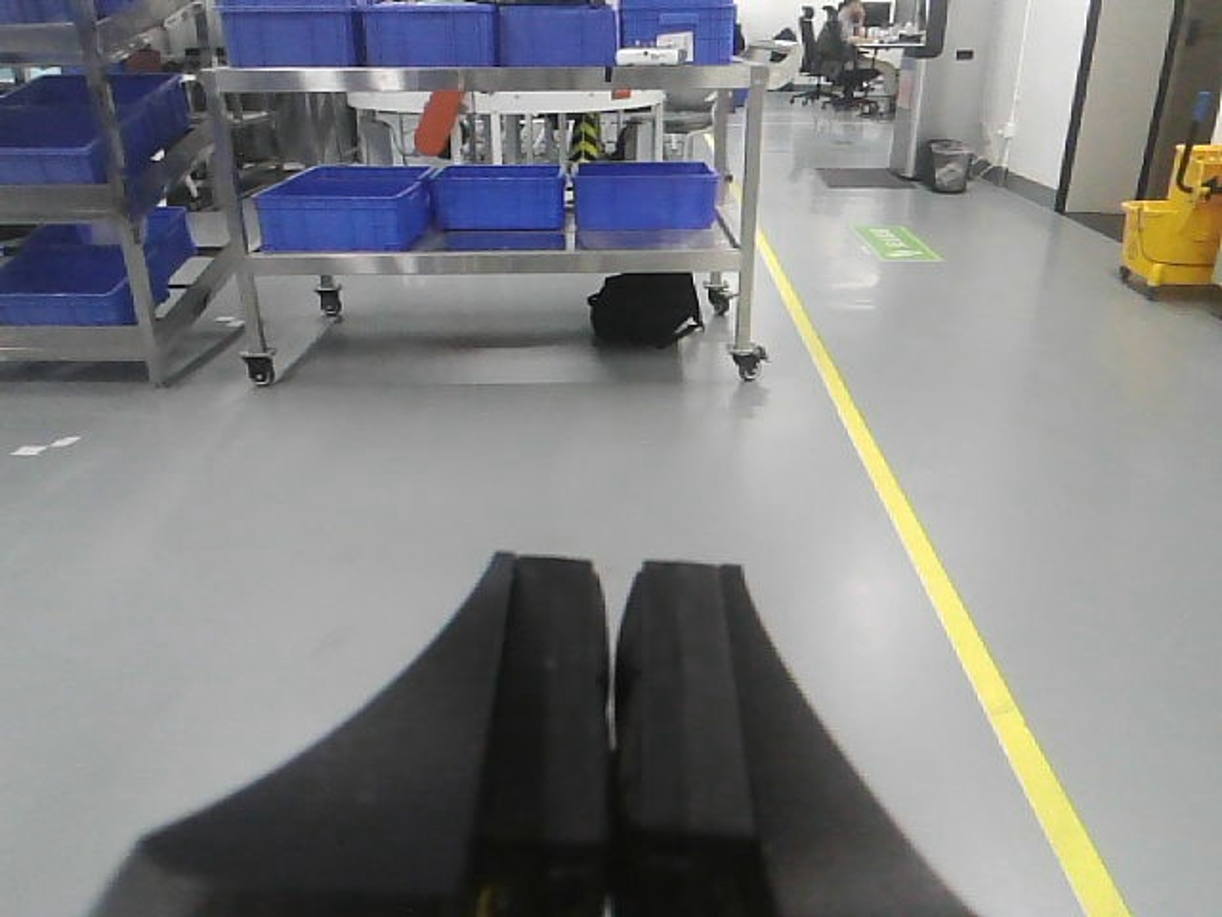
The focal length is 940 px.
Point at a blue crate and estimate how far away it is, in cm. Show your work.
Position in the image: (333, 209)
Edge pixels: (258, 209), (430, 207)
Size in pixels = √((430 - 258)² + (209 - 207)²) = 172 px
Physical size ≈ 50.6 cm
Depth = focal length · physical size / size in pixels = 940 · 50.6 / 172 = 276.5 cm
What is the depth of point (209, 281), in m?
2.90
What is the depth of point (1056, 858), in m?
1.20
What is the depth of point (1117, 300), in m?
3.42
